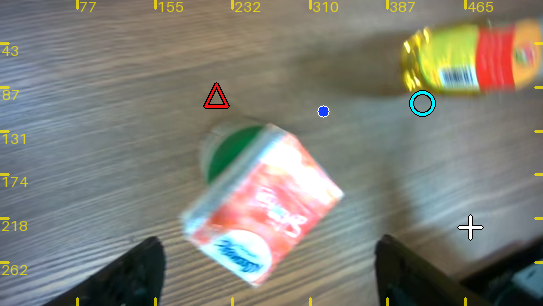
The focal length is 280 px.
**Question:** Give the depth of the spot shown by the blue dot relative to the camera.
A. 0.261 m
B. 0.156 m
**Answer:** A. 0.261 m

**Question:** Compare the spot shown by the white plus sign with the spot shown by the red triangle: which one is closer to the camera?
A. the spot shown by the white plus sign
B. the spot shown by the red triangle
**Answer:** B. the spot shown by the red triangle

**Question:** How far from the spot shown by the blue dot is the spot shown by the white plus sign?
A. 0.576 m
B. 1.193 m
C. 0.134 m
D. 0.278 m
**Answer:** D. 0.278 m

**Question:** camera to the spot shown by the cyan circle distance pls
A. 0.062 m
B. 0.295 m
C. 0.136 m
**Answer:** B. 0.295 m

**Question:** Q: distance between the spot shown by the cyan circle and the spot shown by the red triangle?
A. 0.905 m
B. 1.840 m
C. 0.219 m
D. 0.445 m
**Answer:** C. 0.219 m

